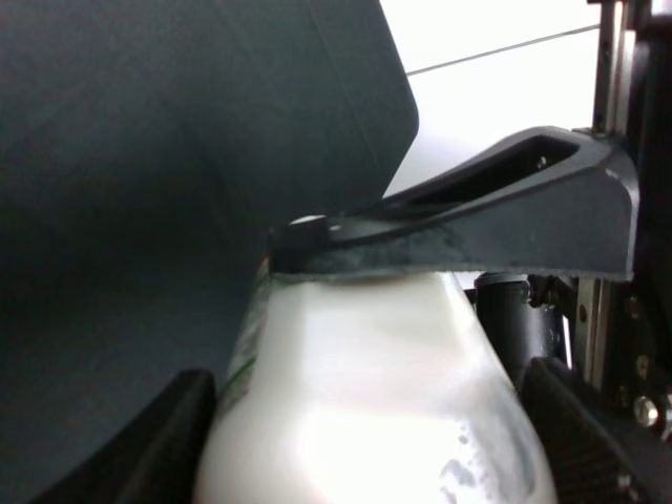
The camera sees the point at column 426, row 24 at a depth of 70.2 centimetres.
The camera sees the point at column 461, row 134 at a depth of 73.3 centimetres.
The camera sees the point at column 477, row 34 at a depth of 67.7 centimetres.
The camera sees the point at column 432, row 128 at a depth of 74.5 centimetres.
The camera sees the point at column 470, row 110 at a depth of 71.7 centimetres.
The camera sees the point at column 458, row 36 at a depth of 68.7 centimetres.
